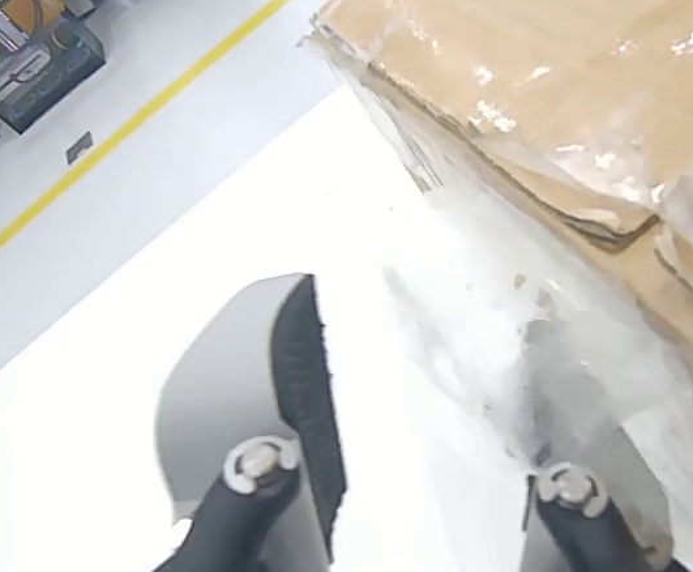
The distance from the camera to the point at (469, 106) is 12 centimetres.
Measured point to point, the point at (351, 244) and the point at (230, 526) are 29 centimetres apart.
Between the point at (195, 214) and the point at (560, 196), the one lying at greater depth is the point at (195, 214).
Going straight from the point at (148, 254) to the point at (195, 214) covers 5 centimetres.
